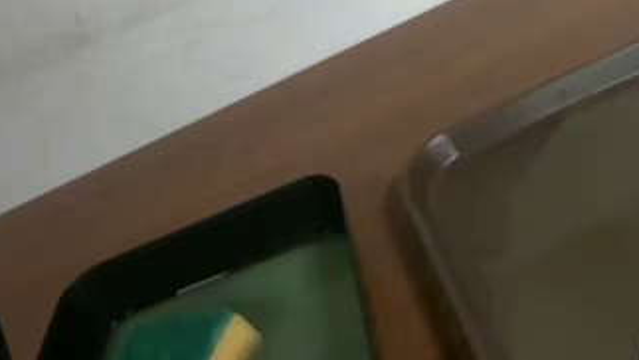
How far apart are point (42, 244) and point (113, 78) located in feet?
0.536

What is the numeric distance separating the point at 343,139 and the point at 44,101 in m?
0.305

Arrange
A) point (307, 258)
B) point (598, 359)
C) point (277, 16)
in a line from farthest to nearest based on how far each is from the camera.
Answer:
point (277, 16) → point (307, 258) → point (598, 359)

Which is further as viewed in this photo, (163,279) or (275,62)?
(275,62)

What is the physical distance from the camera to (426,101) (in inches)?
19.23

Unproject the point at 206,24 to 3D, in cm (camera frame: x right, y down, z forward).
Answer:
(-10.6, -14.6, 59.5)

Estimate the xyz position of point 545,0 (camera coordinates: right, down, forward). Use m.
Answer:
(0.194, -0.154, 0.536)

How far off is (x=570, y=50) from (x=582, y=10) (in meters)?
0.060

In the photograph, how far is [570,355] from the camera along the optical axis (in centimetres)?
27.7

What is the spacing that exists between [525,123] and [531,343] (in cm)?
16.7

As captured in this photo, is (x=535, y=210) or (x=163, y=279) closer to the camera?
(x=535, y=210)

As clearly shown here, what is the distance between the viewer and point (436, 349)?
1.013 feet

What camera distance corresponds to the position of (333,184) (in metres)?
0.383

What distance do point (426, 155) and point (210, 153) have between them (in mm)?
229

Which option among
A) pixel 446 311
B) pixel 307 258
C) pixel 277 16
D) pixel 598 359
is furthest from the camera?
pixel 277 16

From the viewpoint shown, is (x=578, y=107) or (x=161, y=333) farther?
(x=578, y=107)

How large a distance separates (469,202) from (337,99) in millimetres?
205

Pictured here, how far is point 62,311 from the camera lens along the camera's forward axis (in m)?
0.392

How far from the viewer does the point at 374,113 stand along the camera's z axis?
1.658 ft

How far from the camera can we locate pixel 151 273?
0.415 metres

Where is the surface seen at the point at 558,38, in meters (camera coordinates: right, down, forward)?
(0.182, -0.108, 0.477)

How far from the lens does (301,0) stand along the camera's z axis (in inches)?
23.49

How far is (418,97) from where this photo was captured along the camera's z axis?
19.55 inches
